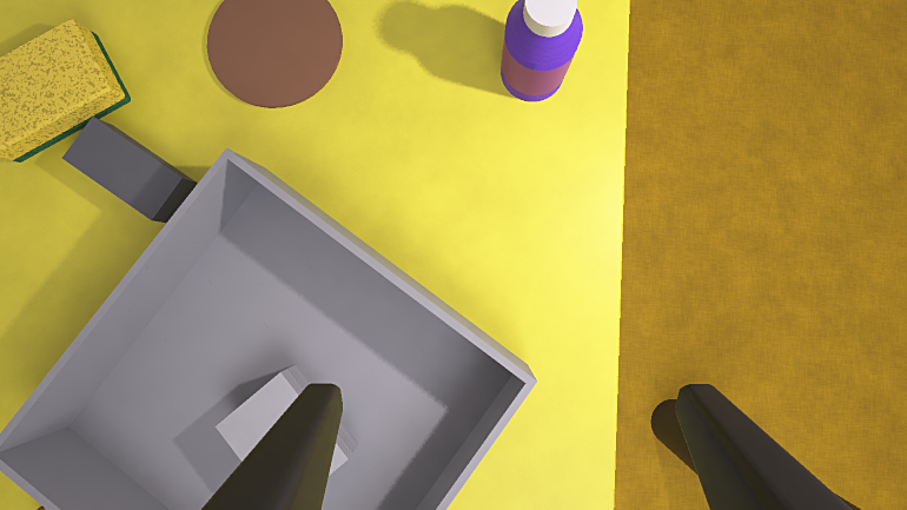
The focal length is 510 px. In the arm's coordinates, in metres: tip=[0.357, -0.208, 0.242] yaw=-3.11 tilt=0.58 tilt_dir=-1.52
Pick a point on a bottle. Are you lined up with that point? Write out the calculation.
Bottle: at (541, 39)
Going straight down, the gripper lands at: (487, 315)
Error right in the picture ~ 0.031 m
Error up in the picture ~ 0.171 m
Picture right, in the arm's axes = (cos(yaw), sin(yaw)) = (cos(-3.11), sin(-3.11)) = (-1.000, -0.032)
Picture up, in the arm's axes = (-sin(yaw), cos(yaw)) = (0.032, -1.000)
Move = error right * picture right + error up * picture up = 0.031 * (-1.000, -0.032) + 0.171 * (0.032, -1.000) = (-0.026, -0.172) m
Target = tip + move = (0.357, -0.208) + (-0.026, -0.172) = (0.331, -0.380) m
Length of the move = sqrt((-0.026)**2 + (-0.172)**2) = 0.174 m
Lined up (within 0.02 m)? 0.174 >= 0.02, so no
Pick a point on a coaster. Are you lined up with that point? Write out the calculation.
Coaster: at (275, 42)
Going straight down, the gripper lands at: (487, 315)
Error right in the picture ~ -0.164 m
Error up in the picture ~ 0.208 m
Picture right, in the arm's axes = (cos(yaw), sin(yaw)) = (cos(-3.11), sin(-3.11)) = (-1.000, -0.032)
Picture up, in the arm's axes = (-sin(yaw), cos(yaw)) = (0.032, -1.000)
Move = error right * picture right + error up * picture up = -0.164 * (-1.000, -0.032) + 0.208 * (0.032, -1.000) = (0.171, -0.203) m
Target = tip + move = (0.357, -0.208) + (0.171, -0.203) = (0.528, -0.411) m
Length of the move = sqrt(0.171**2 + (-0.203)**2) = 0.265 m
Lined up (within 0.02 m)? 0.265 >= 0.02, so no
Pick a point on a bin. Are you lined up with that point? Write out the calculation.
Bin: at (231, 336)
Going straight down, the gripper lands at: (487, 315)
Error right in the picture ~ -0.188 m
Error up in the picture ~ -0.015 m
Picture right, in the arm's axes = (cos(yaw), sin(yaw)) = (cos(-3.11), sin(-3.11)) = (-1.000, -0.032)
Picture up, in the arm's axes = (-sin(yaw), cos(yaw)) = (0.032, -1.000)
Move = error right * picture right + error up * picture up = -0.188 * (-1.000, -0.032) + (-0.015) * (0.032, -1.000) = (0.188, 0.021) m
Target = tip + move = (0.357, -0.208) + (0.188, 0.021) = (0.545, -0.187) m
Length of the move = sqrt(0.188**2 + 0.021**2) = 0.189 m
Lined up (within 0.02 m)? 0.189 >= 0.02, so no
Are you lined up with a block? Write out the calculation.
Block: at (130, 170)
Going straight down, the gripper lands at: (487, 315)
Error right in the picture ~ -0.259 m
Error up in the picture ~ 0.105 m
Picture right, in the arm's axes = (cos(yaw), sin(yaw)) = (cos(-3.11), sin(-3.11)) = (-1.000, -0.032)
Picture up, in the arm's axes = (-sin(yaw), cos(yaw)) = (0.032, -1.000)
Move = error right * picture right + error up * picture up = -0.259 * (-1.000, -0.032) + 0.105 * (0.032, -1.000) = (0.262, -0.097) m
Target = tip + move = (0.357, -0.208) + (0.262, -0.097) = (0.619, -0.305) m
Length of the move = sqrt(0.262**2 + (-0.097)**2) = 0.279 m
Lined up (within 0.02 m)? 0.279 >= 0.02, so no
